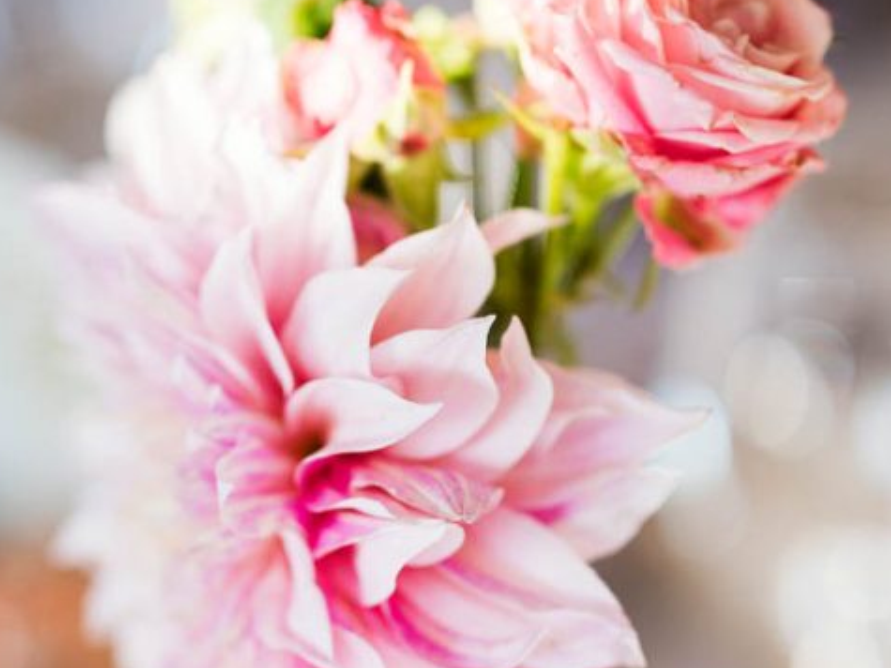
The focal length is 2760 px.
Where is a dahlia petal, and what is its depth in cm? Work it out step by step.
Location: (304, 229)
Endpoints: (271, 319), (338, 147)
Size in the image = sqrt((338 - 271)^2 + (319 - 147)^2) = 185 px
True size: about 2.8 cm
Depth = focal length * true size / size in the image = 2760 * 2.8 / 185 = 41.8 cm
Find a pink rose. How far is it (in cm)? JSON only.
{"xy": [685, 62], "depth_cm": 40.6}
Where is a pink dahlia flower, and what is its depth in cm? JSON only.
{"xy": [334, 511], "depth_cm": 41.3}
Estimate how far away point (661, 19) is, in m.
0.405
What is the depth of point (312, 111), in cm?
43.1
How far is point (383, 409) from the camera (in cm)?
40.6
